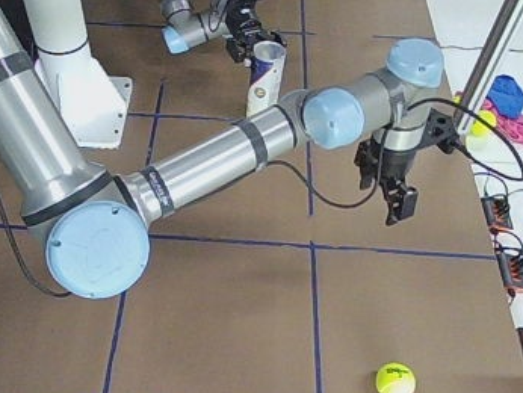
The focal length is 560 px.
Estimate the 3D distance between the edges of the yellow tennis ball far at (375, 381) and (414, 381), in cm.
6.8
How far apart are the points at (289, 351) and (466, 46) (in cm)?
133.6
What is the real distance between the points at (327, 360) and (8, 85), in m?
0.76
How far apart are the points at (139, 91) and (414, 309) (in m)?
0.91
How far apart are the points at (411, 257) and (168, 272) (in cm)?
53.1
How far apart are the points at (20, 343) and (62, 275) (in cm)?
54.4
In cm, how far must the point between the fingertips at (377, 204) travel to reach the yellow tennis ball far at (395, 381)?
31.9
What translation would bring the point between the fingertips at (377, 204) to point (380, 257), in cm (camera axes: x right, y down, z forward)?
7.0, 9.6, 20.8
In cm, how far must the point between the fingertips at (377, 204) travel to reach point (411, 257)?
26.7
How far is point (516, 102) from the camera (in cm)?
163.7
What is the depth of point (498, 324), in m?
1.12
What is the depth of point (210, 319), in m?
1.13
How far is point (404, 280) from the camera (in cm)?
118.6
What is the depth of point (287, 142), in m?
0.85
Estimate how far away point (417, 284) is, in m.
1.18
